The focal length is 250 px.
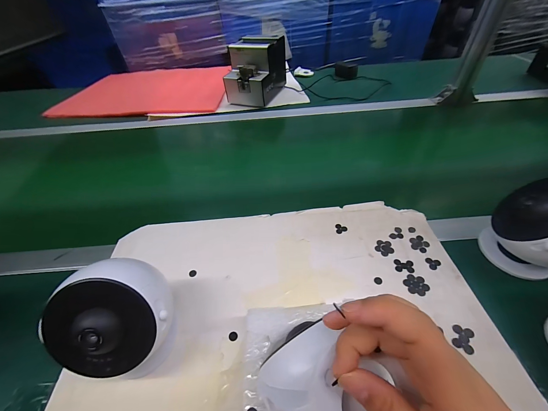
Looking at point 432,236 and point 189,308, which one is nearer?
point 189,308

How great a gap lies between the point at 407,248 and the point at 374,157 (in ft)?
3.486

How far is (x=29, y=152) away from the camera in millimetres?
612

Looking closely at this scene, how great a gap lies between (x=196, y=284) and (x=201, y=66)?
3.209ft

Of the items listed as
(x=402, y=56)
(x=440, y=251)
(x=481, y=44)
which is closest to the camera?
(x=440, y=251)

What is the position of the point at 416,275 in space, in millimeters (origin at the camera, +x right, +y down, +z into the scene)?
(193, 94, 335)

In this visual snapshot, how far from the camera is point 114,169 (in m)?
0.855

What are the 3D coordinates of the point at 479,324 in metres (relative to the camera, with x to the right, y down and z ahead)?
(0.238, 0.138, 0.286)

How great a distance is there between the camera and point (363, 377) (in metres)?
0.137

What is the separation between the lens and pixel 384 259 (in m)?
0.357

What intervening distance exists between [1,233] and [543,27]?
197.3 centimetres

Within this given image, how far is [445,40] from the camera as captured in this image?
1.196 meters

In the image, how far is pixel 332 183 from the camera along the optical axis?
4.586 ft

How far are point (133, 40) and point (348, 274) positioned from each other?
1.118 metres

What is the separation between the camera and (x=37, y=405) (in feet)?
0.850

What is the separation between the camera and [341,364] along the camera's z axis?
5.59 inches

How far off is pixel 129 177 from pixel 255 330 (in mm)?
850

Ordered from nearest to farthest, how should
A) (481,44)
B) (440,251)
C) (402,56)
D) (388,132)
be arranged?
(440,251), (481,44), (402,56), (388,132)

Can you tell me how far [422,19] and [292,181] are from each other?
85.9 centimetres

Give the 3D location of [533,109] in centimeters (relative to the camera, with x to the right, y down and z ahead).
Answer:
(89.1, -32.9, 84.8)

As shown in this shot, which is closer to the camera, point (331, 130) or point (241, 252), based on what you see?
point (241, 252)

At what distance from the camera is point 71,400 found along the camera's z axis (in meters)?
0.249
